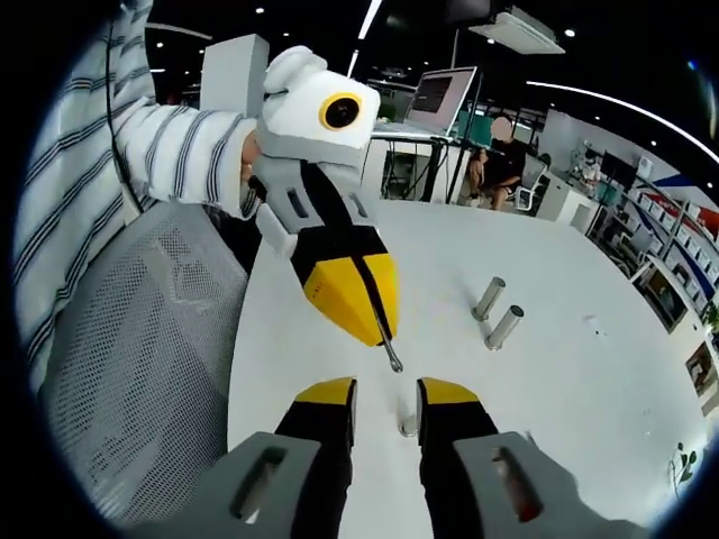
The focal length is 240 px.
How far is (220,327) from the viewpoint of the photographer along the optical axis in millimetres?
244

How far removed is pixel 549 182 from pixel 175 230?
147.53 inches

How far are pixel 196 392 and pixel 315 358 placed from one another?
14.0 centimetres

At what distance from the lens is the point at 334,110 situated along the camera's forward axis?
11.6cm

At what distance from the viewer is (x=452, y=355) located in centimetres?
25.7

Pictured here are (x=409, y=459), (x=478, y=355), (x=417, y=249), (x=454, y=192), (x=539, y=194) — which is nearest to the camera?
(x=409, y=459)

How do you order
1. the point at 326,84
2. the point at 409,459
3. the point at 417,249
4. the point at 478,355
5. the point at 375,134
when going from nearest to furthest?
the point at 326,84, the point at 409,459, the point at 478,355, the point at 417,249, the point at 375,134

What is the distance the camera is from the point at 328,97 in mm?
108

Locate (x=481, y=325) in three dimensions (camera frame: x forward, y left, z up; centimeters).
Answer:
(29.8, -14.5, -6.9)

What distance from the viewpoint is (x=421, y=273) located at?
14.55 inches

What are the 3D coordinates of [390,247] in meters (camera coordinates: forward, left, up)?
(0.413, -0.028, 0.047)

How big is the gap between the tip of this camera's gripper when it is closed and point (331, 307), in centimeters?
5.4

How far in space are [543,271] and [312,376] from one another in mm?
497

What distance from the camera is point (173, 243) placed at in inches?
7.83

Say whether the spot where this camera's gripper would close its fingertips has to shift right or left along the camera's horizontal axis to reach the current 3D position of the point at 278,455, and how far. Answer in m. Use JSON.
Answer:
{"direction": "left", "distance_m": 0.032}

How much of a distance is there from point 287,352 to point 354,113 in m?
0.229

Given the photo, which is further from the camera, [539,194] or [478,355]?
[539,194]

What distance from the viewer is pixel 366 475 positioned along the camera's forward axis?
0.486ft

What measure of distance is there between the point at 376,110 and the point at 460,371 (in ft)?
0.858

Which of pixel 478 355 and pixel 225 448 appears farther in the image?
pixel 478 355

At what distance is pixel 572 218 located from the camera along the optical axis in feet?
8.262

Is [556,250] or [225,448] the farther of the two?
[556,250]

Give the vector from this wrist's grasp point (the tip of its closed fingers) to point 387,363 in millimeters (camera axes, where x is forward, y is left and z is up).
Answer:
(116, -9, -32)

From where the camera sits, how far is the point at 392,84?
3.744m

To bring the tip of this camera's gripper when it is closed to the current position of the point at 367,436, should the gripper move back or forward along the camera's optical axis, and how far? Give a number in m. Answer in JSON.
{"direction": "forward", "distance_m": 0.053}

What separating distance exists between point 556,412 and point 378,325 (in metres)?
0.277

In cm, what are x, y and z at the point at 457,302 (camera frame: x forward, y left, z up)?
(32.8, -11.9, -4.0)
